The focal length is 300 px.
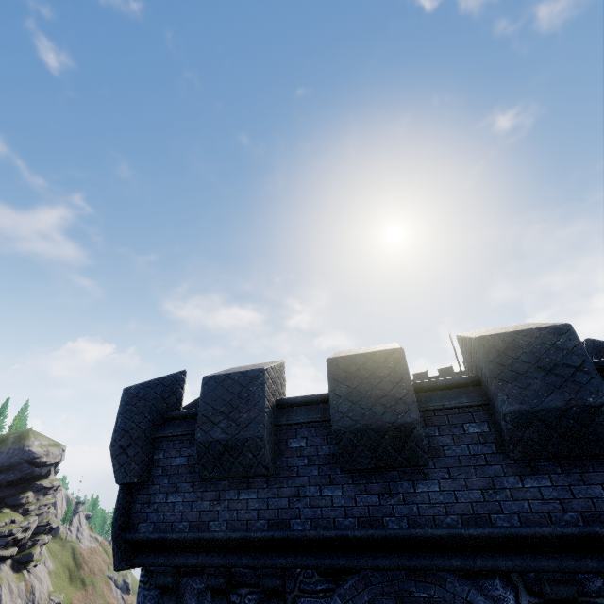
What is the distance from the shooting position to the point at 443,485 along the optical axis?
4570 millimetres

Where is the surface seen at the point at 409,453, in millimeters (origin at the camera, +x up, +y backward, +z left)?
(-2302, -4590, -1628)

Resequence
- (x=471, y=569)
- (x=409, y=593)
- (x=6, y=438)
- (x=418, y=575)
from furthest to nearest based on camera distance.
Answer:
(x=6, y=438)
(x=409, y=593)
(x=418, y=575)
(x=471, y=569)

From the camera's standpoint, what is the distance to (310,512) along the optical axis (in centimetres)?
490

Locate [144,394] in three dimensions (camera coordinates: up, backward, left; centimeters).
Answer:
(-200, -656, 341)

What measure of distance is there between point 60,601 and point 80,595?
1461 cm

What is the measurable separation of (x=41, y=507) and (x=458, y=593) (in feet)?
314

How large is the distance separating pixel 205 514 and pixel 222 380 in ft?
7.56

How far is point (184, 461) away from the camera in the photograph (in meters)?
5.91

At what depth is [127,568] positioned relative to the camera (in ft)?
17.8

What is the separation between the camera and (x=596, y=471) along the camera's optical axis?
13.6ft

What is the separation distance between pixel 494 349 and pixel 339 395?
8.44 feet

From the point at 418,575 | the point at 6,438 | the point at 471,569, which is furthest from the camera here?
the point at 6,438

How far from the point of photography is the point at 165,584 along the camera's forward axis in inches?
203

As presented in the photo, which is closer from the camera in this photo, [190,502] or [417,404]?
[417,404]

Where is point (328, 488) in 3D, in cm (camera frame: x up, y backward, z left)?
(-308, -499, -44)

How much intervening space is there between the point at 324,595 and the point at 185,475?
3.07 m

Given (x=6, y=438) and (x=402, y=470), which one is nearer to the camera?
(x=402, y=470)

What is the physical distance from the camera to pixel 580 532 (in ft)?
12.8

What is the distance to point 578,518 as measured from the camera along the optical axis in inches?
157

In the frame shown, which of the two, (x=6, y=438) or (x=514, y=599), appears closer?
(x=514, y=599)

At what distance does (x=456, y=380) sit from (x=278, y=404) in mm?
3244

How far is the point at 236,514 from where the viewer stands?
17.1 ft
